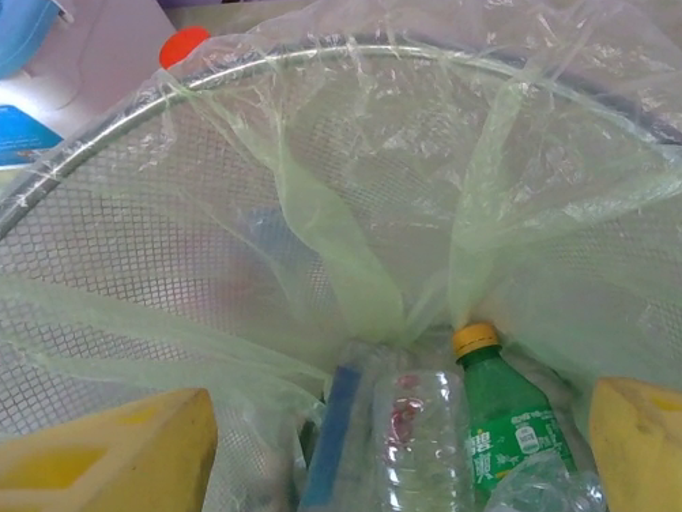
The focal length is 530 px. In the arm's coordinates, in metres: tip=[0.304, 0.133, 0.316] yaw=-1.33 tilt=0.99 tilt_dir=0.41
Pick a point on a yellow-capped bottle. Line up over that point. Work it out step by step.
Yellow-capped bottle: pixel (500, 425)
Spot straight below the gripper: (511, 477)
Error right in the image ≈ -0.004 m
Error up in the image ≈ 0.028 m
Image right, in the arm's axes = (cos(yaw), sin(yaw)) = (cos(-1.33), sin(-1.33)) = (0.238, -0.971)
Image up, in the arm's axes = (-sin(yaw), cos(yaw)) = (0.971, 0.238)
Move = error right · image right + error up · image up = -0.004 · (0.238, -0.971) + 0.028 · (0.971, 0.238) = (0.026, 0.011) m
Target = tip + move = (0.304, 0.133) + (0.026, 0.011) = (0.330, 0.144) m
Length of the move = √(0.026² + 0.011²) = 0.028 m
Lined up before the move (within 0.02 m)? 0.028 ≥ 0.02, so no
